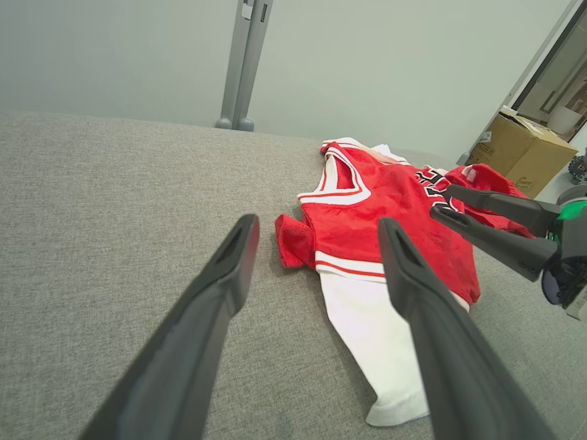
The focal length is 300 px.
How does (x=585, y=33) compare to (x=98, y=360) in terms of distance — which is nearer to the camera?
(x=98, y=360)

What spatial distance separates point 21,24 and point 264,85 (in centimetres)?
42.3

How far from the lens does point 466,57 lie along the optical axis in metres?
0.791

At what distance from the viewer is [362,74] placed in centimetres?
73.3

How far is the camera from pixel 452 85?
85.0 centimetres

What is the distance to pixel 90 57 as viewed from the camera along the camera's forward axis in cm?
50.6

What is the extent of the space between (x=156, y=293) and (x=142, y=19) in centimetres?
52.8

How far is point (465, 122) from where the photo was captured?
0.983 m

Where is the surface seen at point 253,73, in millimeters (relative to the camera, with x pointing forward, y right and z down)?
(643, -87, -322)

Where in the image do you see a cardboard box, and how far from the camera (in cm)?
[520, 155], 99.3 cm

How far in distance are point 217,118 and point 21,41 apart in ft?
1.159

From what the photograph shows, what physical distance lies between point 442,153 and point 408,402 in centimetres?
106.9

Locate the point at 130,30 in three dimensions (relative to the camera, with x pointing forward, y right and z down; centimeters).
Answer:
(50.3, -28.1, -32.6)

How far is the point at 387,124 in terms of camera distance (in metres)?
0.876

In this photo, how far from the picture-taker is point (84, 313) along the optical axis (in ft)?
0.550

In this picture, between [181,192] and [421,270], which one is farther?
[181,192]

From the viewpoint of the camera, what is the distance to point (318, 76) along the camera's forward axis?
69.8cm

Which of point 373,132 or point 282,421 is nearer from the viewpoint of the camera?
point 282,421
